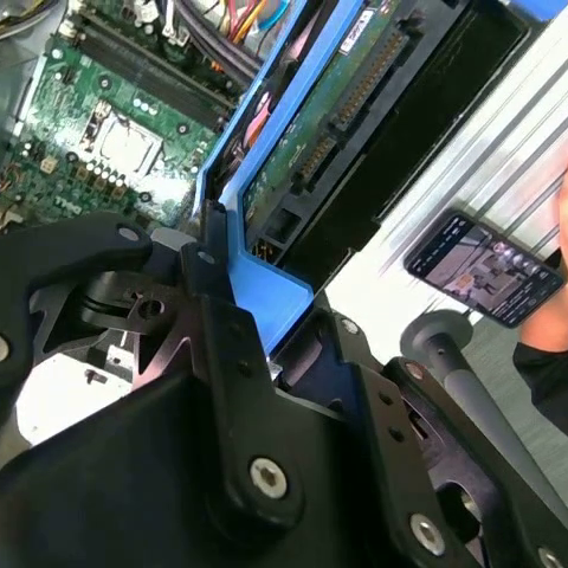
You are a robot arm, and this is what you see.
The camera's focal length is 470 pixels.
<question>Tell me the width of the phone in the real world. (in inches)</question>
<answer>3.2 in</answer>
<question>Range to the blue carrier bracket at pixel (275, 296)? (in inches)</question>
<answer>5.1 in</answer>
